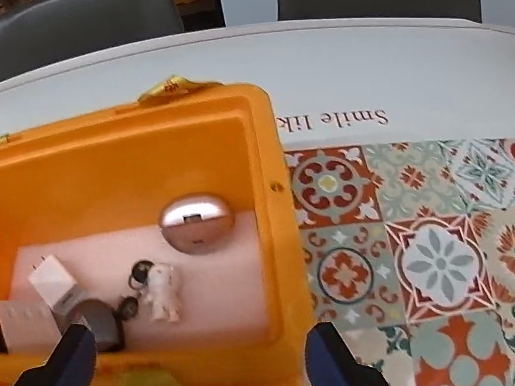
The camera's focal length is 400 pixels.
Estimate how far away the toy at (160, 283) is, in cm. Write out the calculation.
Actual size ≈ 4.5 cm
Endpoints: (160, 320), (161, 264)
Size in pixels = √((161 − 160)² + (320 − 264)²) = 56 px
Distance = focal length × actual size ÷ size in pixels = 400 × 4.5 ÷ 56 = 32.1 cm
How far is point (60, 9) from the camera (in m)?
0.586
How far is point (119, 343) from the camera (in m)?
0.293
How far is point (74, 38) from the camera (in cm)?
61.5
